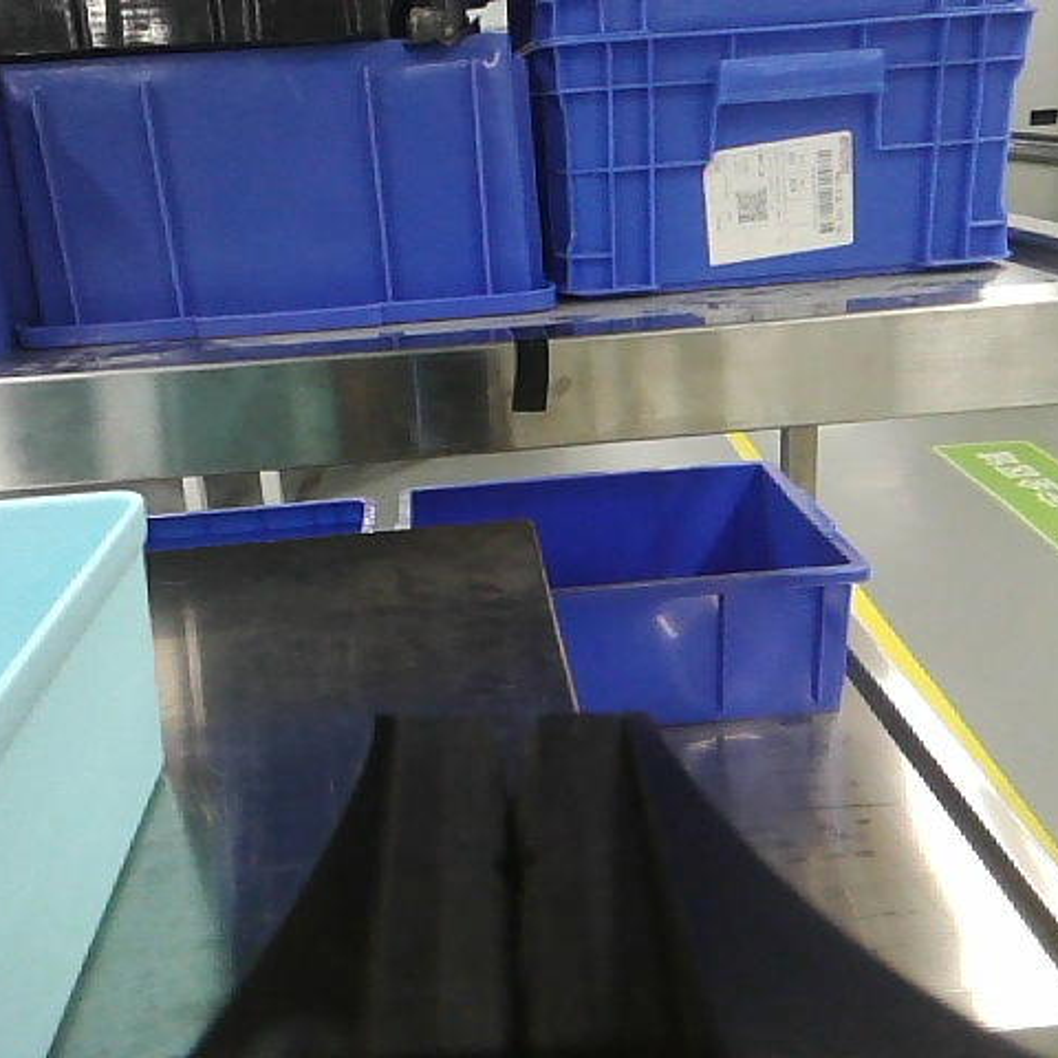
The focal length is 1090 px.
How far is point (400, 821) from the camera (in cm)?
9.5
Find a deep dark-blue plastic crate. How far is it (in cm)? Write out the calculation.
Pixel: (342, 186)
Edges: (23, 206), (531, 171)
Span in pixels = sqrt((531 - 23)^2 + (206 - 171)^2) = 509 px
Actual span ≈ 32.4 cm
Distance from the camera = focal length * actual span / span in pixels = 1090 * 32.4 / 509 = 69.4 cm
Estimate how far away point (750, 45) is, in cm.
69.7
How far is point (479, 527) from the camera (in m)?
0.595
